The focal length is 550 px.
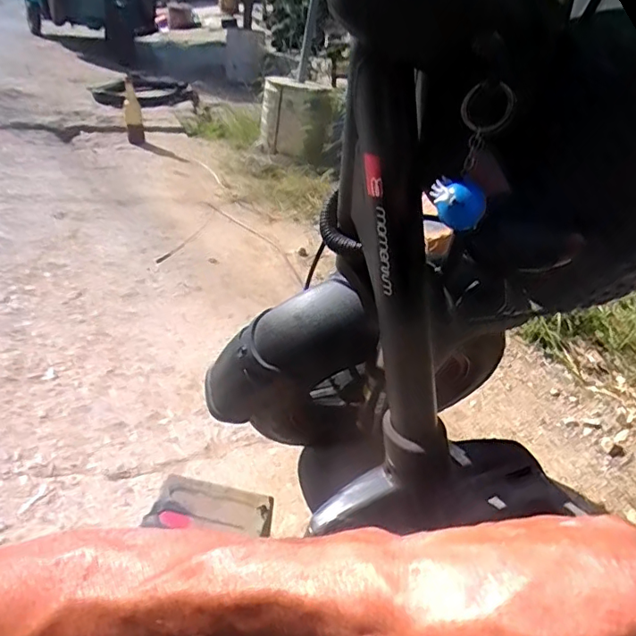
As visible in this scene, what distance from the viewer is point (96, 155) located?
2404mm

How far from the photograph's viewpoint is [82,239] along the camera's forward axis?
1596 millimetres

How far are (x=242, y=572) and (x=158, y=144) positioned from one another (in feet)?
8.881

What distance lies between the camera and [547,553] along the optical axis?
172 millimetres

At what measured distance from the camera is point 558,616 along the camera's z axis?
15.6cm

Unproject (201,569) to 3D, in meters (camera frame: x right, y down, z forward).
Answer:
(-0.045, 0.097, 0.212)

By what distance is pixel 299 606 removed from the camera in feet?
0.604

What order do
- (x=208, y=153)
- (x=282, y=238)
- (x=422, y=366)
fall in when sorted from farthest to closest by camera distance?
(x=208, y=153)
(x=282, y=238)
(x=422, y=366)

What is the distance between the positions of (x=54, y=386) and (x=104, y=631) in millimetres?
923

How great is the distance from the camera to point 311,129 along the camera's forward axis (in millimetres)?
2069

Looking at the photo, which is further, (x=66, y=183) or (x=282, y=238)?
(x=66, y=183)

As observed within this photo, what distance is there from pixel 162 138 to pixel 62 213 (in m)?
1.035

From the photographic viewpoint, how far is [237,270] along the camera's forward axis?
1.450 meters

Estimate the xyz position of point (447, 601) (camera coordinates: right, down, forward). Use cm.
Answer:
(4.1, 8.8, 17.1)

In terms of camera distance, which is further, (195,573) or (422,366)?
(422,366)

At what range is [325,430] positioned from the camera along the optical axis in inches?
35.88

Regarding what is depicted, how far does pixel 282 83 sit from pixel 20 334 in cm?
142.7

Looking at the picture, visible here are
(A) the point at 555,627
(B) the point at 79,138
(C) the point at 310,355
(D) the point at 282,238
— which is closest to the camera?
(A) the point at 555,627

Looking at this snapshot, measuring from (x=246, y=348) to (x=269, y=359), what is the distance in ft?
0.137

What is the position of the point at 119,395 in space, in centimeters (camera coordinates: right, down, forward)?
(-37.7, 14.6, 103.8)

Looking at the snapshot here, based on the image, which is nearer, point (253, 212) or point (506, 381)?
point (506, 381)

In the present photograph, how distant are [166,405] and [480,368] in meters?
0.576

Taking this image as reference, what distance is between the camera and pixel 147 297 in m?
1.360
